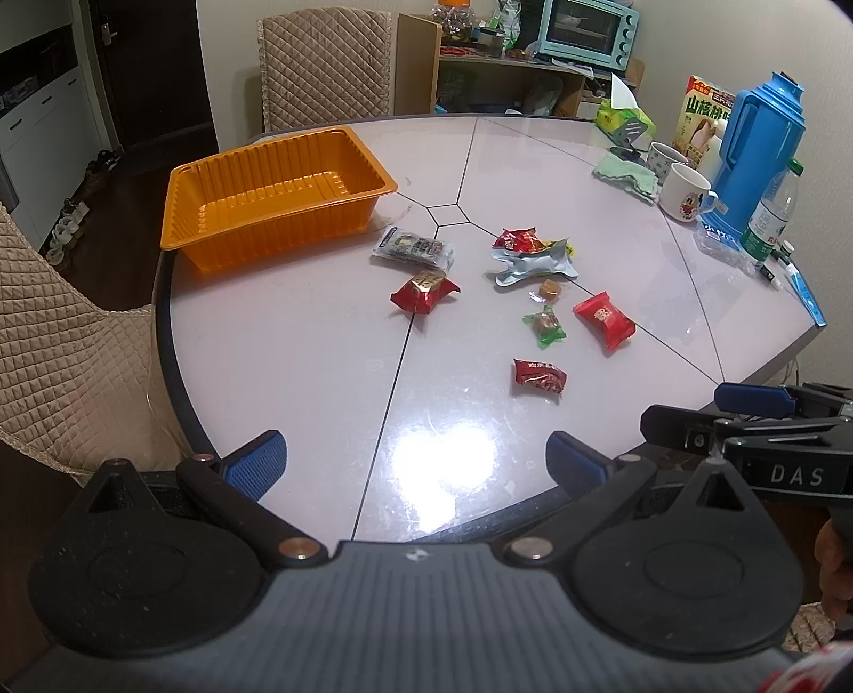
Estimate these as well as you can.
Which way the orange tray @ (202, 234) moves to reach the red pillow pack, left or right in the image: right.
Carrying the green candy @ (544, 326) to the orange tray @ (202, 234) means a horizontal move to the left in the frame.
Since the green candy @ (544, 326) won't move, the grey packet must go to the right in the image to meet it.
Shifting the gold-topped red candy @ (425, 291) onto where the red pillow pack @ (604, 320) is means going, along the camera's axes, 189 millimetres right, 26 millimetres down and 7 millimetres forward.
